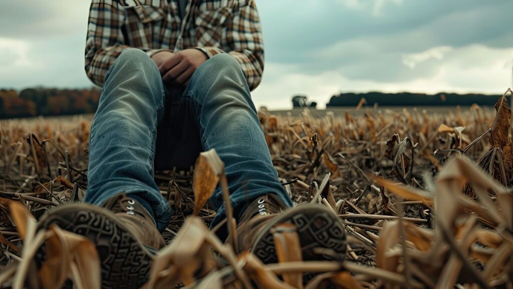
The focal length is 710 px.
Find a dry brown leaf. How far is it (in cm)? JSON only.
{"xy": [204, 180], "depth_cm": 121.6}
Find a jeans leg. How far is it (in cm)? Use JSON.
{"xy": [127, 135], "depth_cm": 154.0}
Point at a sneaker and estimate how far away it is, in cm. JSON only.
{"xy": [304, 222], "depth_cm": 118.2}
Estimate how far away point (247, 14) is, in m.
2.333
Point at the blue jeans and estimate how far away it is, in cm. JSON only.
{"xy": [203, 122], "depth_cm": 173.1}
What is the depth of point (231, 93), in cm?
171.3
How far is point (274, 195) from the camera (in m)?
1.420
